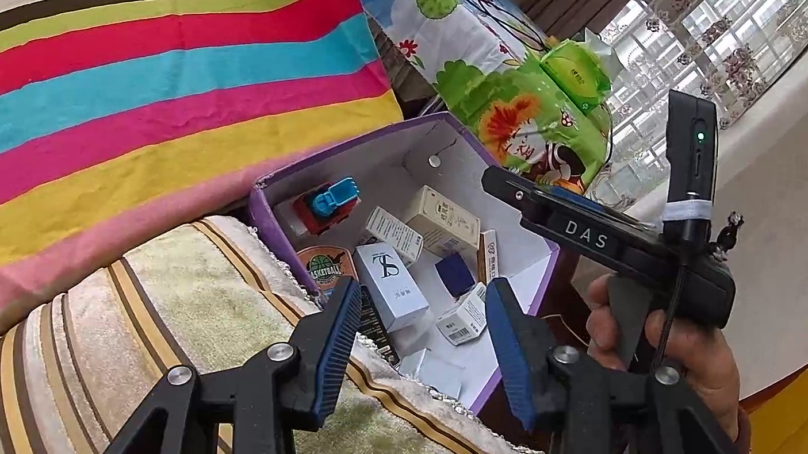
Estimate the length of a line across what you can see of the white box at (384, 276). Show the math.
Actual size ≈ 8.8 cm
Endpoints: (367, 244), (410, 323)
Size in the image = √((410 - 367)² + (323 - 244)²) = 90 px
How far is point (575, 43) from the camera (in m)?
0.560
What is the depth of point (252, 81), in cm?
29.8
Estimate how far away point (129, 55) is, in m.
0.219
